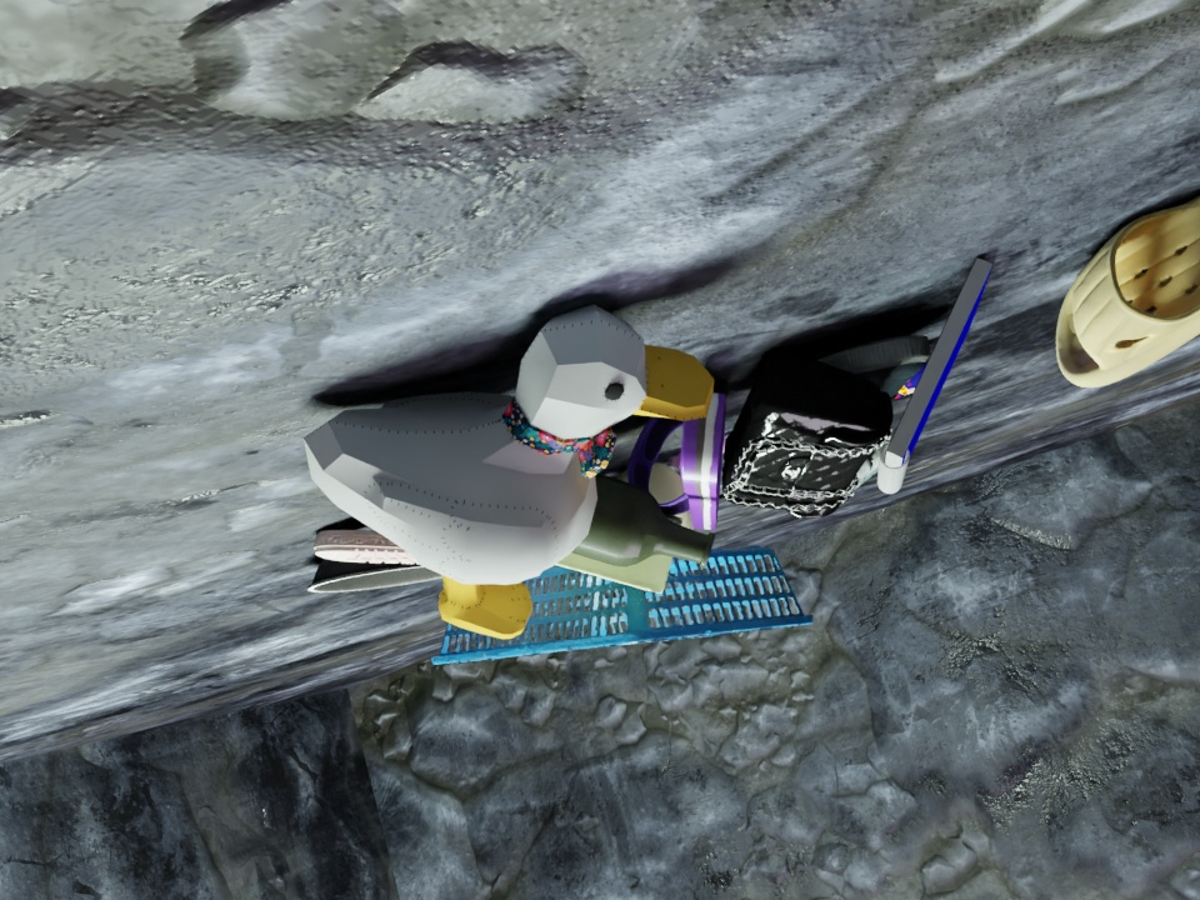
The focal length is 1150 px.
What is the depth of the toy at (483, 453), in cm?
76.1
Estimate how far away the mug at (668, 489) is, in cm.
129.2
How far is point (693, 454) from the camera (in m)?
0.990
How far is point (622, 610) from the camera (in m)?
1.191
